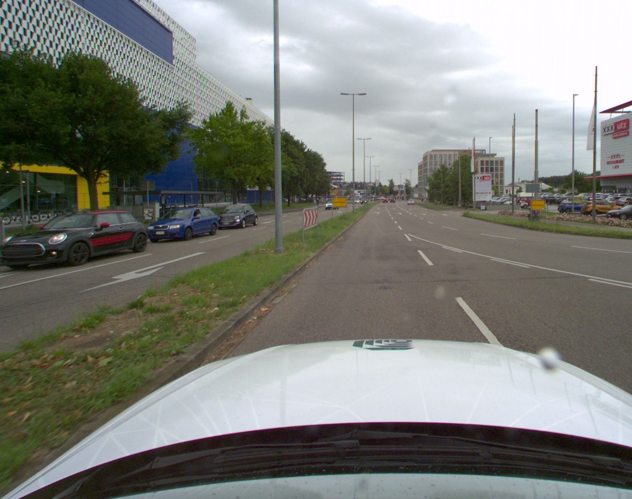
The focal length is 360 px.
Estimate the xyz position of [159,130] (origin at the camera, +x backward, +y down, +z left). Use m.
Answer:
(-25.13, -7.79, 10.01)

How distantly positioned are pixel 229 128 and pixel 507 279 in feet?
152

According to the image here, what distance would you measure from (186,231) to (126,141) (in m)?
10.9

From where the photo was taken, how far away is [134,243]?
13.0m

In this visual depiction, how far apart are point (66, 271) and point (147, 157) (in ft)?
58.6

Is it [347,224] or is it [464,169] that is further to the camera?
[464,169]

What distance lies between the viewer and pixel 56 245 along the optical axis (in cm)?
1040

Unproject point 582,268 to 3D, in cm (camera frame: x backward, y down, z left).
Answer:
(-764, 48, -622)

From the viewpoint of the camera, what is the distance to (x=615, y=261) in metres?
8.41

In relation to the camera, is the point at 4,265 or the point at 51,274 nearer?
the point at 51,274

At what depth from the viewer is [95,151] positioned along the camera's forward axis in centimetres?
2503

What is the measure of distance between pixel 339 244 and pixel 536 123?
2652cm

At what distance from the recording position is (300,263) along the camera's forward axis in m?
8.88

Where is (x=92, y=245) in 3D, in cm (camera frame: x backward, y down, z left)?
(-1125, -21, 597)

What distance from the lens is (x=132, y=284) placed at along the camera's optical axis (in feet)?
25.7

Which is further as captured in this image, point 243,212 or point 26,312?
point 243,212

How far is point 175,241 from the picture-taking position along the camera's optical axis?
17.2 m

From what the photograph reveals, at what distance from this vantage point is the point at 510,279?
6.85 meters

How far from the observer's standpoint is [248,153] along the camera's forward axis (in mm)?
45436

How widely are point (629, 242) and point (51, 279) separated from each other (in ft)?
59.7

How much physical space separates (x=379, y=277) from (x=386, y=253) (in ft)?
11.7

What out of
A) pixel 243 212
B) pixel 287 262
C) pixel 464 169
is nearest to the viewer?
pixel 287 262

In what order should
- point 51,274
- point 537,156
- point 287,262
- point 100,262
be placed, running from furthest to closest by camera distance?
point 537,156, point 100,262, point 51,274, point 287,262
